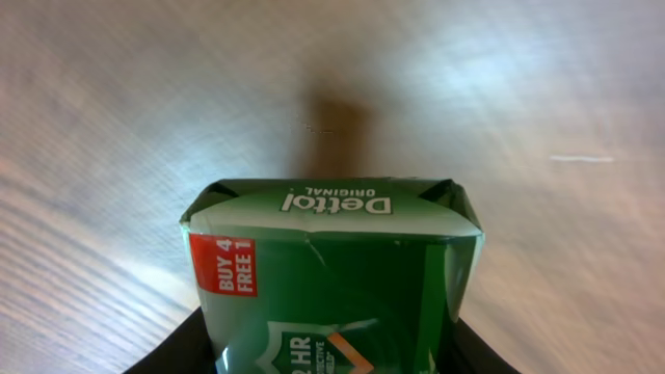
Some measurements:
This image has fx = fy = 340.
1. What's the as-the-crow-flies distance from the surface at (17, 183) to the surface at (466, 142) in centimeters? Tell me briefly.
Around 16.3 centimetres, point to point.
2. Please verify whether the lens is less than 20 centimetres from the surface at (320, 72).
yep
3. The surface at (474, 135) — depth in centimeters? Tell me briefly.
Somewhere near 11.0 centimetres.
